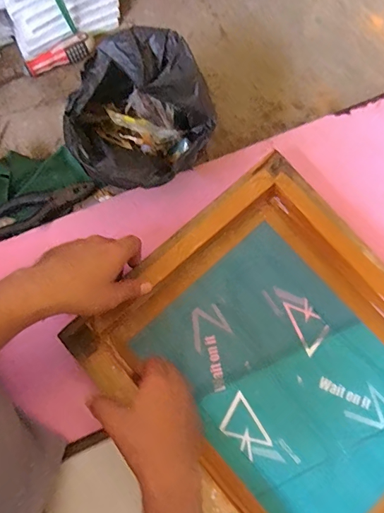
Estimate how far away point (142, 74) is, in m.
0.440
